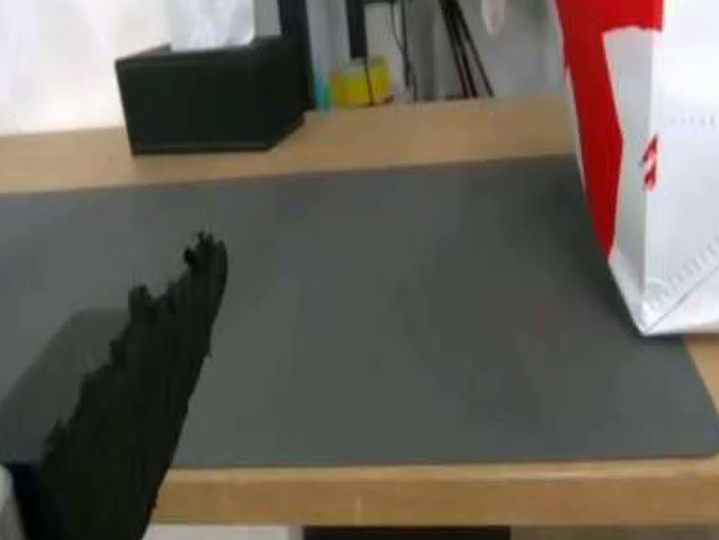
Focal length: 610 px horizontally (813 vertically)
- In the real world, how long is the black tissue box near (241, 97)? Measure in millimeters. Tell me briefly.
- It comes to about 238 millimeters.
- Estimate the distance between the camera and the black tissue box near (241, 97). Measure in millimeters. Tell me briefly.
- Its depth is about 750 millimeters.
